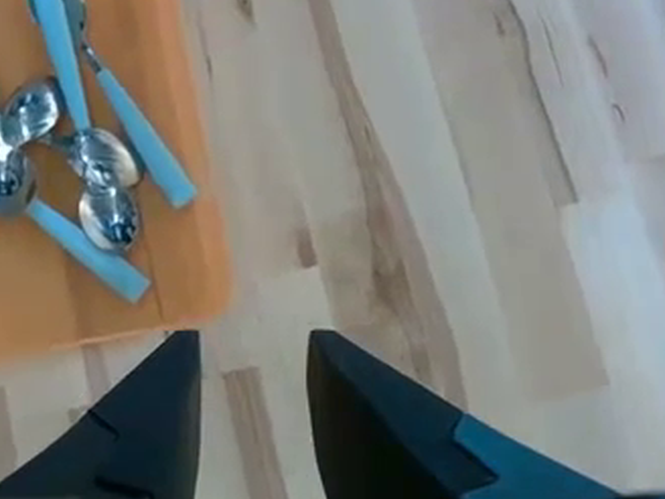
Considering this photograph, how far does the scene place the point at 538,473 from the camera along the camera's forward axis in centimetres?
6.8

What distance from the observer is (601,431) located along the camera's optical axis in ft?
1.221

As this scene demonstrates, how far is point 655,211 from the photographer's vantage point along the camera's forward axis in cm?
39.7

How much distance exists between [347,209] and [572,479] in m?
0.302

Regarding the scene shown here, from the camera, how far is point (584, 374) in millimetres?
375

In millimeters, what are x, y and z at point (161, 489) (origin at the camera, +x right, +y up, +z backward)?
(-16, -22, -60)

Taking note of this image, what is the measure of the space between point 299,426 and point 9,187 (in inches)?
7.73

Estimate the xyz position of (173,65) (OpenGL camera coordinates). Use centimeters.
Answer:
(-8.9, 10.3, -36.2)

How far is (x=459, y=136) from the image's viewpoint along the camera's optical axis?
1.263ft

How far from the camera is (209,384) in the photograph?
0.339 m

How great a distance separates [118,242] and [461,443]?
11.39 inches

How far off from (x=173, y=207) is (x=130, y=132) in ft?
0.153

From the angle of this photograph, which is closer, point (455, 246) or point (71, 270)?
point (71, 270)

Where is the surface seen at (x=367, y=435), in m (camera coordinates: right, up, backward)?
(0.004, -0.023, -0.083)

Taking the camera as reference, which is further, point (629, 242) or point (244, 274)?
point (629, 242)

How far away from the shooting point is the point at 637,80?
1.339ft

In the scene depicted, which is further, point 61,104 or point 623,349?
point 623,349

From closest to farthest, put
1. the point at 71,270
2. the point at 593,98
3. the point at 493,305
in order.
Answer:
the point at 71,270 < the point at 493,305 < the point at 593,98

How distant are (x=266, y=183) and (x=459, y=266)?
11.2cm

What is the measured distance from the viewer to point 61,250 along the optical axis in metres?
0.335

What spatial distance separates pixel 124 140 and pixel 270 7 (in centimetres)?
11.4

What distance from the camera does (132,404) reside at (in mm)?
75

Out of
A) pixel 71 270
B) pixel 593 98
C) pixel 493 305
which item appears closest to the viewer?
pixel 71 270
